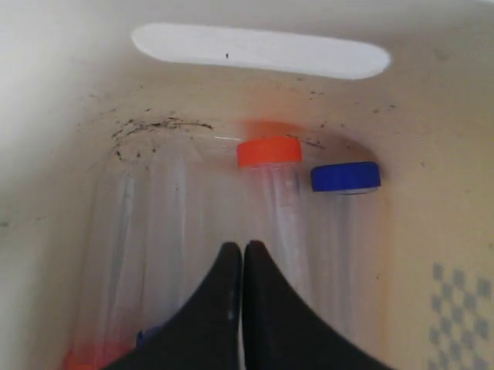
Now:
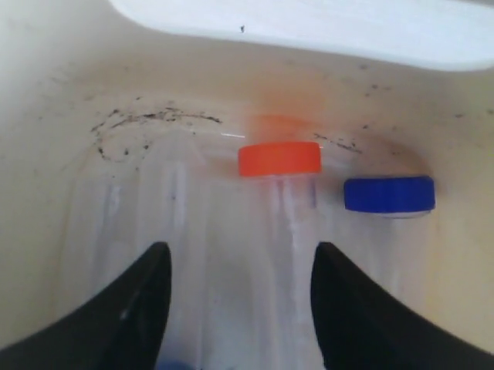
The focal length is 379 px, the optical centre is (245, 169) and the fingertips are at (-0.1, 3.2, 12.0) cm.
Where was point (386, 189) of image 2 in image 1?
[342, 172]
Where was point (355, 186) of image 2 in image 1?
[320, 172]
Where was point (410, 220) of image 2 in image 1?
[363, 195]
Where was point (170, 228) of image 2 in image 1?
[175, 214]
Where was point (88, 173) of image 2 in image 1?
[109, 171]
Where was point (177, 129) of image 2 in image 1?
[178, 134]
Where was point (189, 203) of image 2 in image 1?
[189, 193]
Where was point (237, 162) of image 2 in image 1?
[236, 156]
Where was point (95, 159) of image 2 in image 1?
[114, 161]
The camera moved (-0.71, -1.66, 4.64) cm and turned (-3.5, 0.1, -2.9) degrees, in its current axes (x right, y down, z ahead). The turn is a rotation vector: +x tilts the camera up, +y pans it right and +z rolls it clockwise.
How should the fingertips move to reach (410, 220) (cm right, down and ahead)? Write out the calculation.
In image 1: (363, 195)
Lens distortion: small
Corrected for the turn = (363, 195) rotated by (3.5, -0.1, 2.9) degrees = (361, 178)
Parallax in x = 361 − 410 = -49 px
Pixels from centre = 361 − 245 = 116 px
Depth = (focal length × move right − pixels from centre × move ahead) ÷ parallax = (379 × (-0.71) − 116 × 4.64) ÷ (-49) = (-269.09 − 538.24) ÷ (-49) = -807.33 ÷ (-49) = 16.5 cm
Right of the camera = (x − centre x) × depth ÷ focal length = (410 − 245) × 16.5 ÷ 379 = 7.2 cm
Down from the camera = (y − centre y) × depth ÷ focal length = (220 − 169) × 16.5 ÷ 379 = 2.2 cm
Offset = (right, down, depth) − fingertips = (7.2, 2.2, 16.5) − (-0.1, 3.2, 12.0) = (7.3, -1.0, 4.5) cm
Between the fingers? no
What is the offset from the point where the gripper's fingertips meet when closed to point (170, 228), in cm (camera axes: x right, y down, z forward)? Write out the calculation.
In image 1: (175, 214)
Lens distortion: small
Corrected for the turn = (175, 214) rotated by (3.5, -0.1, 2.9) degrees = (173, 187)
Parallax in y = 187 − 228 = -41 px
Pixels from centre = 187 − 169 = 18 px
Depth = (focal length × move down − pixels from centre × move ahead) ÷ parallax = (379 × (-1.66) − 18 × 4.64) ÷ (-41) = (-629.14 − 83.52) ÷ (-41) = -712.66 ÷ (-41) = 17.4 cm
Right of the camera = (x − centre x) × depth ÷ focal length = (170 − 245) × 17.4 ÷ 379 = -3.4 cm
Down from the camera = (y − centre y) × depth ÷ focal length = (228 − 169) × 17.4 ÷ 379 = 2.7 cm
Offset = (right, down, depth) − fingertips = (-3.4, 2.7, 17.4) − (-0.1, 3.2, 12.0) = (-3.3, -0.5, 5.4) cm
Between the fingers? no
